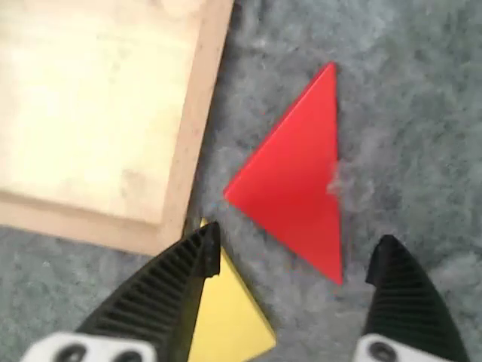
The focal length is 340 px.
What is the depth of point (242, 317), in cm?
16.2
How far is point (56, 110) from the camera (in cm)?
14.0
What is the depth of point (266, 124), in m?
0.147
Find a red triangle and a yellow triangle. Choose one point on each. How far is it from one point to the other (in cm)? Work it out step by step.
Red triangle: at (298, 181), depth: about 14.9 cm
Yellow triangle: at (222, 317), depth: about 16.2 cm
Offset in the image plane: about 7.3 cm
Depth offset = 16.2 - 14.9 = 1.3 cm
Total distance = sqrt(offset in the image plane^2 + depth offset^2) = sqrt(7.3^2 + 1.3^2) = 7.4 cm
